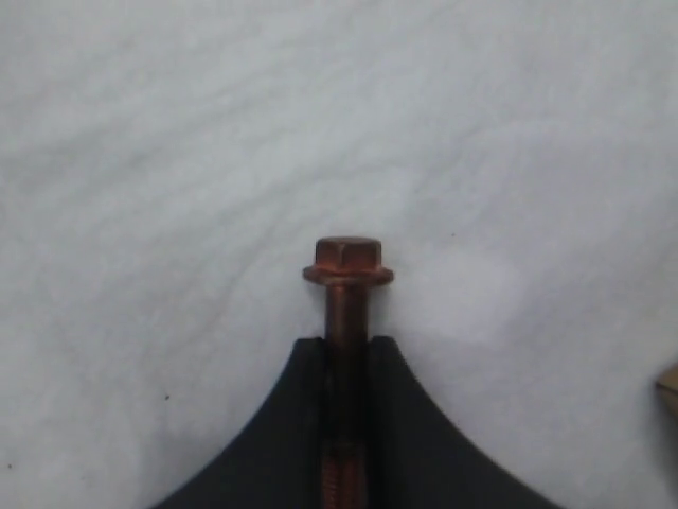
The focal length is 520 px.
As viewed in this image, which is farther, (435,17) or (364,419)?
(435,17)

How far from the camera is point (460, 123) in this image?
0.418 ft

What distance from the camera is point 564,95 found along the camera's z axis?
0.421 ft

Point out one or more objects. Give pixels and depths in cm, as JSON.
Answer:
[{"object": "copper-coloured bolt", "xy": [349, 266], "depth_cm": 11.0}]

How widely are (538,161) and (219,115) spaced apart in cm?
7.9

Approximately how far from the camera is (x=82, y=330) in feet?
0.407

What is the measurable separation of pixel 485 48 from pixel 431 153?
0.094ft

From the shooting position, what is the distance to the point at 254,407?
0.127 metres

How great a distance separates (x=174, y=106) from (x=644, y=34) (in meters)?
0.116

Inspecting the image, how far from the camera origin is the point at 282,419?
0.265 feet

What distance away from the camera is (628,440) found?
0.432 feet

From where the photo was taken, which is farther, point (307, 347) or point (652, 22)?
point (652, 22)

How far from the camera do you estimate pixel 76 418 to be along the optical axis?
125mm

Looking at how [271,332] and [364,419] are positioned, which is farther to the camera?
[271,332]

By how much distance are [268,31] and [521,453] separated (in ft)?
0.396

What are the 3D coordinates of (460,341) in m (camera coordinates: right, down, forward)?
(0.028, 0.027, 0.129)

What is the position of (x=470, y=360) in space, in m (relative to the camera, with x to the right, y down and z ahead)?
(0.031, 0.032, 0.129)

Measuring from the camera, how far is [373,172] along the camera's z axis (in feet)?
0.416
